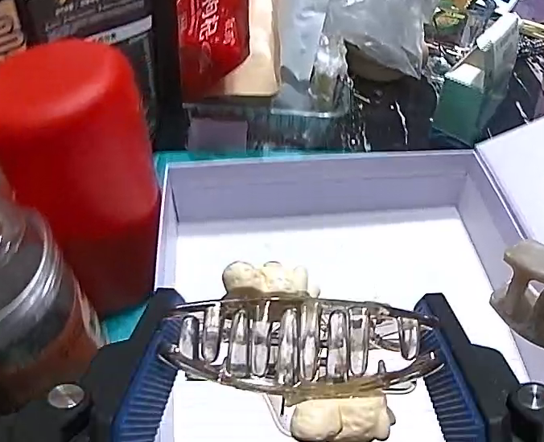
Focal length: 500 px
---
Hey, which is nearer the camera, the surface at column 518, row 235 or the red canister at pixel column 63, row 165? red canister at pixel column 63, row 165
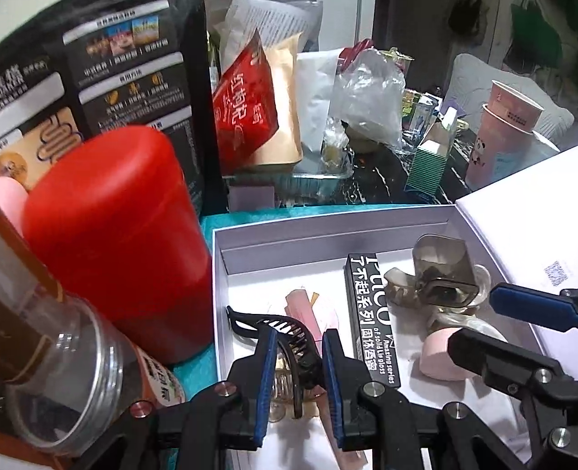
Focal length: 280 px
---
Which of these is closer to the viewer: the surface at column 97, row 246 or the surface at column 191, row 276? surface at column 97, row 246
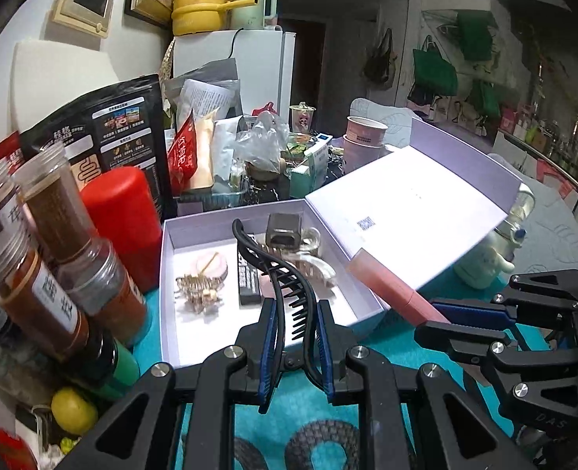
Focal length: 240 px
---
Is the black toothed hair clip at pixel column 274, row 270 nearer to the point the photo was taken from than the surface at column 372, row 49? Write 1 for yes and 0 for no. 1
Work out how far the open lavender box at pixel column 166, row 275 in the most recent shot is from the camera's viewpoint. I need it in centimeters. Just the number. 26.3
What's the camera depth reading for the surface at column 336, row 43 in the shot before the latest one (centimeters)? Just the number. 72.6
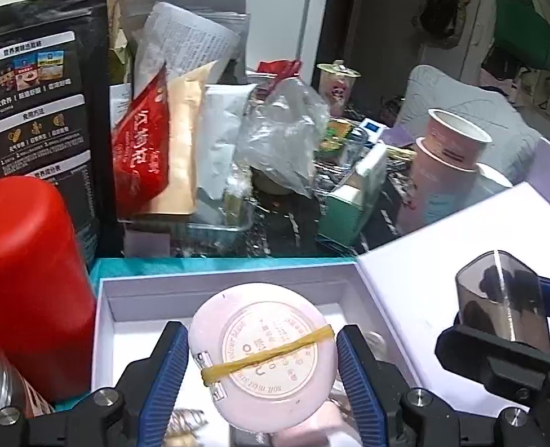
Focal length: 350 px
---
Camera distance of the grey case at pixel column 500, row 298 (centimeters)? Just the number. 10.9
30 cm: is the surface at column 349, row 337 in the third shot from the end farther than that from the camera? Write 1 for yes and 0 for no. 0
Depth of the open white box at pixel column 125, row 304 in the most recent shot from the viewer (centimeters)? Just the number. 26.3
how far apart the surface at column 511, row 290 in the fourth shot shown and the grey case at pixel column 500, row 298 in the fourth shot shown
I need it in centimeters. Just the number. 0.8
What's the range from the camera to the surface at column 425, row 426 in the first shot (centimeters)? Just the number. 25.6
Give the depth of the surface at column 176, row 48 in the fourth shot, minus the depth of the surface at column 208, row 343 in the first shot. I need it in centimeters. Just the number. 30.8
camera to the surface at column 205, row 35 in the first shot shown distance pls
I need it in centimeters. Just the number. 36.6
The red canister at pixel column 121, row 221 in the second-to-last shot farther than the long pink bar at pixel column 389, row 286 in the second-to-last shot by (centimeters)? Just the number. 10.2
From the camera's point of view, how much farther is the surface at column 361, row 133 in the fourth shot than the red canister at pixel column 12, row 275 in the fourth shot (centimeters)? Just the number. 42.3
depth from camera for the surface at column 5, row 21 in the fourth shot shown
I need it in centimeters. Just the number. 16.2
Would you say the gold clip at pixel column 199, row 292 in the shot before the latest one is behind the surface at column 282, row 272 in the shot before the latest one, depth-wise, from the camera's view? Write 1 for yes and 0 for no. 1
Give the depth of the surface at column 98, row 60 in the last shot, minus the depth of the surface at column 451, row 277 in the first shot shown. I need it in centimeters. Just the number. -9.6
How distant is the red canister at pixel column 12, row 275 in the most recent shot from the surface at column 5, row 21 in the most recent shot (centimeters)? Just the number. 18.8
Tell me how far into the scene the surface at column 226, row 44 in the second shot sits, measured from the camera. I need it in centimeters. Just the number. 36.7
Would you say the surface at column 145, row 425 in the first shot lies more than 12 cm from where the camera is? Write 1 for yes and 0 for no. 0
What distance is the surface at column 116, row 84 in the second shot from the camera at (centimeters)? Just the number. 15.6
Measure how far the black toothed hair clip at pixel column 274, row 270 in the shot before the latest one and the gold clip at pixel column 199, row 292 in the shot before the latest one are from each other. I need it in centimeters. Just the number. 16.3
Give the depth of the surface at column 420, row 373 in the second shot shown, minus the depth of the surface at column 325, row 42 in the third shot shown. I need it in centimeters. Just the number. -255.3
